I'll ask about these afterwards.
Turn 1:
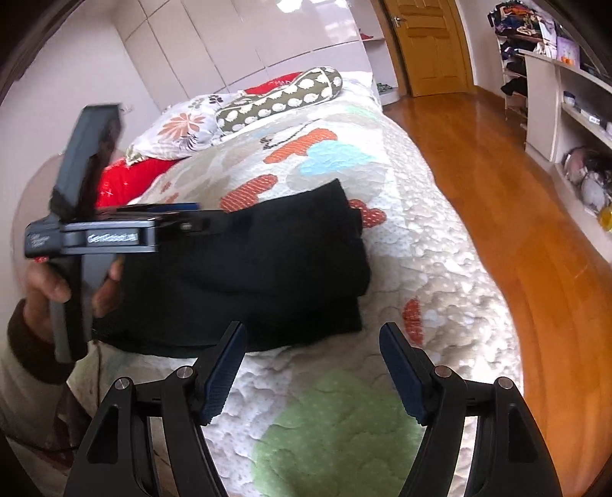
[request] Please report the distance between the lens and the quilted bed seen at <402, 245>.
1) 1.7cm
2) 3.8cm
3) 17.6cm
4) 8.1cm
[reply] 3
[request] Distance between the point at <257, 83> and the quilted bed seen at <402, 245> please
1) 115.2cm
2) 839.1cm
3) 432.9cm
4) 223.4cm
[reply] 4
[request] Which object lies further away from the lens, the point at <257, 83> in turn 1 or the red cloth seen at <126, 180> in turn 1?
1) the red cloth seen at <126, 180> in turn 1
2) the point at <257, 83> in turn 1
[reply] 2
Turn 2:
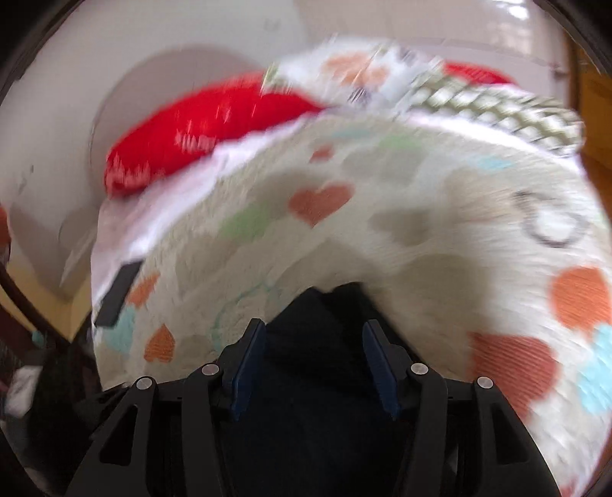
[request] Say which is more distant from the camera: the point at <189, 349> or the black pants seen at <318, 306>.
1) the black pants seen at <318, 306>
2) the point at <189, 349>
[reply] 2
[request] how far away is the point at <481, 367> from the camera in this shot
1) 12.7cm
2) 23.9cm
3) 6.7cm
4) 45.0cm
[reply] 1
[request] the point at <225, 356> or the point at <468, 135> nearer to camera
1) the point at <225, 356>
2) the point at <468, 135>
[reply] 1
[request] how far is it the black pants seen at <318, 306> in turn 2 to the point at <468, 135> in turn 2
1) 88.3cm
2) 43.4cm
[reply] 2
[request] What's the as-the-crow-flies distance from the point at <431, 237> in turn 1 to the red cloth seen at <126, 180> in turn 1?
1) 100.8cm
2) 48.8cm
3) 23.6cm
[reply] 1
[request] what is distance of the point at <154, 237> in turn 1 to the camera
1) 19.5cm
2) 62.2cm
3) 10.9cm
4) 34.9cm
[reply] 3
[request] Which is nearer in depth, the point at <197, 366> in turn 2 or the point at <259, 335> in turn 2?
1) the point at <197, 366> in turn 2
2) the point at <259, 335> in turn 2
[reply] 2
